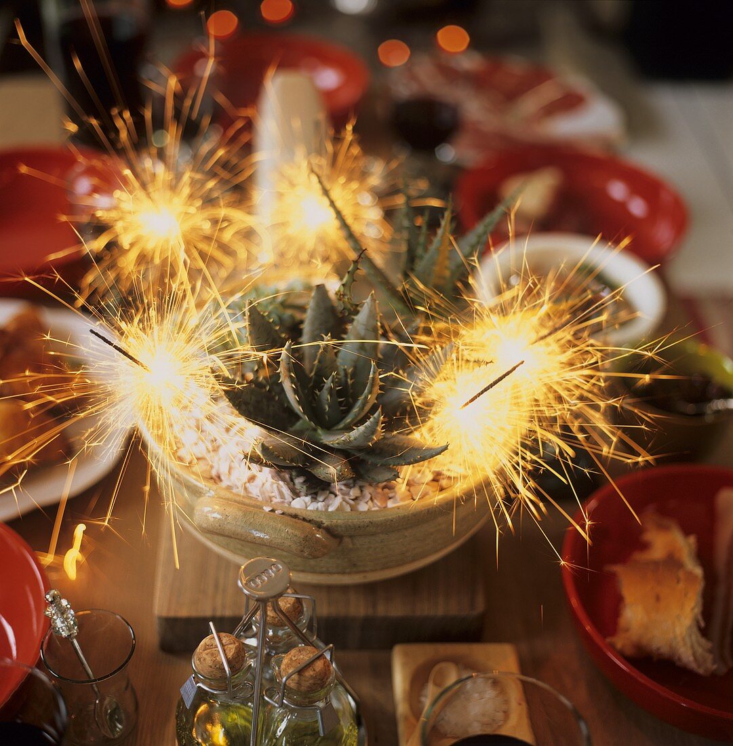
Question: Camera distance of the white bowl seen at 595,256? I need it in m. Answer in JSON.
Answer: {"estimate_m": 1.061}

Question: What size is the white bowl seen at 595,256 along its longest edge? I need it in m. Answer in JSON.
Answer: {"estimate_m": 0.147}

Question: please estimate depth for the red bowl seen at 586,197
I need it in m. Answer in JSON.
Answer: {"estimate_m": 1.247}

